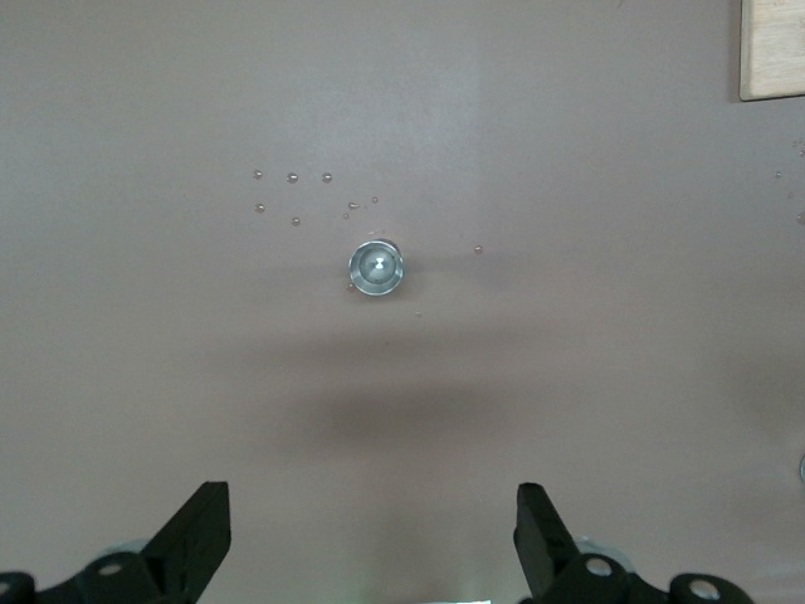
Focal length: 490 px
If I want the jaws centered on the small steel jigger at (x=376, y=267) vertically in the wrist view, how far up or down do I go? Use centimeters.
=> up: 7.4 cm
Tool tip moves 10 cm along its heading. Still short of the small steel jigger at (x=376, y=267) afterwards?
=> yes
